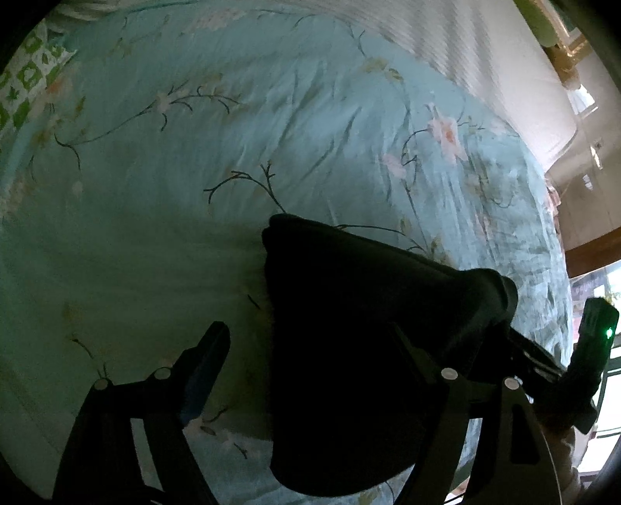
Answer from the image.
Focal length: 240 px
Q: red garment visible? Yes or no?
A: No
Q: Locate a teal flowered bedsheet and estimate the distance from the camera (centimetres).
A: (194, 194), 16 centimeters
